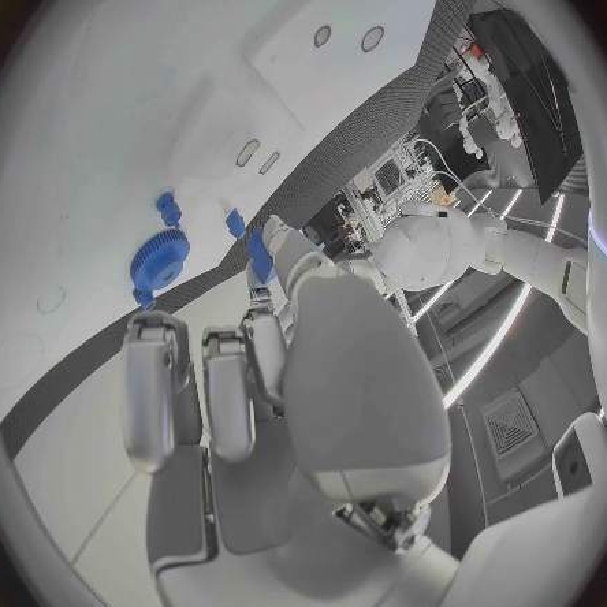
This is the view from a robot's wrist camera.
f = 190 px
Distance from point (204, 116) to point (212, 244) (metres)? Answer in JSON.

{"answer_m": 0.173}

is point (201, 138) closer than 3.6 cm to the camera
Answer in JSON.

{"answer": false}

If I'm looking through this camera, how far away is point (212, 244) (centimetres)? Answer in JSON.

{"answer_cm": 23.3}

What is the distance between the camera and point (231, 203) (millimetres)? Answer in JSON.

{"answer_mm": 187}

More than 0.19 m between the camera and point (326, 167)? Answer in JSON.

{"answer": true}

